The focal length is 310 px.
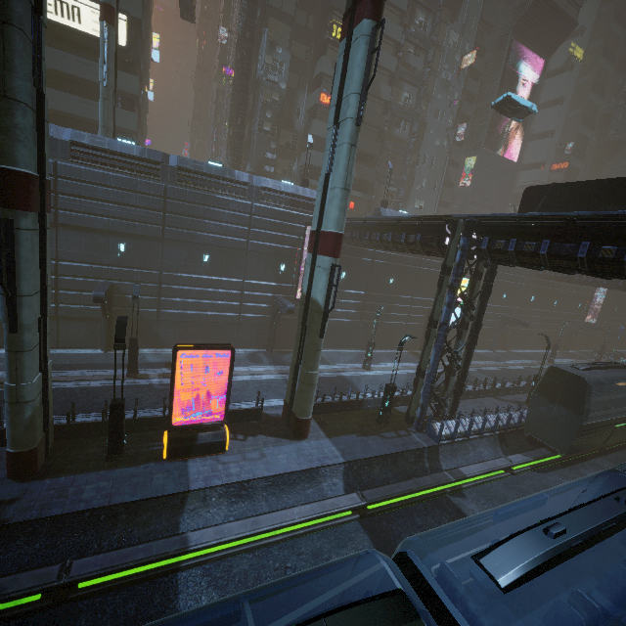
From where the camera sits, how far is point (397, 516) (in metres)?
13.3

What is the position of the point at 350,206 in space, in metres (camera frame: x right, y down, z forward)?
(4.93, -13.90, 41.00)

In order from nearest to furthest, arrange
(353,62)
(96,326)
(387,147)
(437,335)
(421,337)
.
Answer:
(353,62) < (437,335) < (96,326) < (421,337) < (387,147)

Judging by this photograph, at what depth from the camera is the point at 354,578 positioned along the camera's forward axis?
460 cm

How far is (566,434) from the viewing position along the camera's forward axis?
1803 cm

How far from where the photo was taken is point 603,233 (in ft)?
35.5

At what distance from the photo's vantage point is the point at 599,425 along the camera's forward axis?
18.7 meters

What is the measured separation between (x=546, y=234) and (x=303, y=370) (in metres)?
11.7

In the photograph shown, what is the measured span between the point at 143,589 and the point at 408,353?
28831 millimetres

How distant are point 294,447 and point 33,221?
43.4 ft

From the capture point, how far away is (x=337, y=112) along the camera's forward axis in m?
13.3

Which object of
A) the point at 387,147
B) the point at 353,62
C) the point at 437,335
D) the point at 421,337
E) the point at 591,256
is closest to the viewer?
the point at 591,256

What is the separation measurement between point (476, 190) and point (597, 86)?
42218mm

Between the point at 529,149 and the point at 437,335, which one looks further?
the point at 529,149

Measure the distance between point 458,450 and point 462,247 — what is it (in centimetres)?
1131

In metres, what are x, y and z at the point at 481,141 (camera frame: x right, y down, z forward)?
(24.78, -25.21, 45.97)

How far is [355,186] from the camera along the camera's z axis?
1495 inches

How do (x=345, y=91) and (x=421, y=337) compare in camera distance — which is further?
(x=421, y=337)

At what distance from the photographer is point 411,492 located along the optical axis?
13953 millimetres

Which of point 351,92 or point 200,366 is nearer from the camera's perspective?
point 351,92

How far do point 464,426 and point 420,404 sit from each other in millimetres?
3259

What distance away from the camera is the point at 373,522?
42.1ft

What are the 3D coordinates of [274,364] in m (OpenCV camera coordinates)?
(-3.04, 4.04, 24.64)
